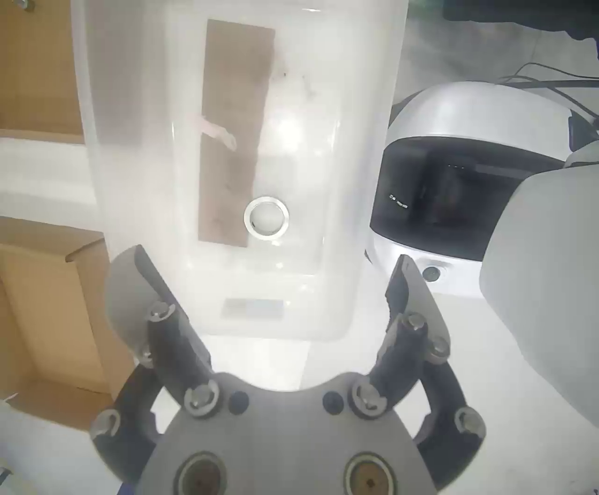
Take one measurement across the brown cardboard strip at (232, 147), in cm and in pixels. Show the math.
Real size ≈ 22.0 cm
Edges: (226, 244), (241, 24)
Apparent size = √((241 - 226)² + (244 - 24)²) = 221 px
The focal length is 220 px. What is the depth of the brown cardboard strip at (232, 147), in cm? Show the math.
Distance from the camera = focal length × real size / apparent size = 220 × 22.0 / 221 = 21.9 cm
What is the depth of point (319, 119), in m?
0.223
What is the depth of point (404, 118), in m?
0.591
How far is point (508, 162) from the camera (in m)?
0.569
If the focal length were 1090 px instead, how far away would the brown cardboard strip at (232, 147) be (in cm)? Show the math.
Distance from the camera = focal length × real size / apparent size = 1090 × 22.0 / 221 = 108.5 cm
